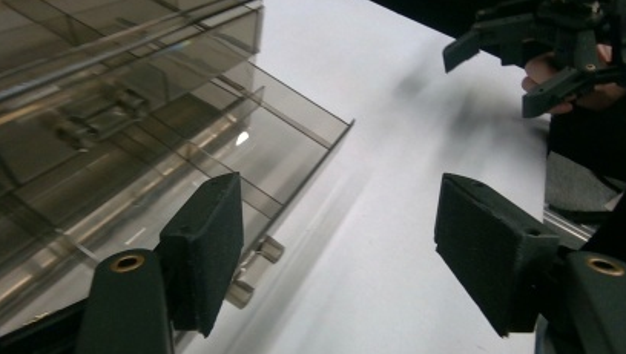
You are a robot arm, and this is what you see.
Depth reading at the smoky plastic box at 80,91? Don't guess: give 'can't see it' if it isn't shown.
About 12.5 centimeters.
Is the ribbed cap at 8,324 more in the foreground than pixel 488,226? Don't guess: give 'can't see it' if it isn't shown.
can't see it
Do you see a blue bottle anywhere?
No.
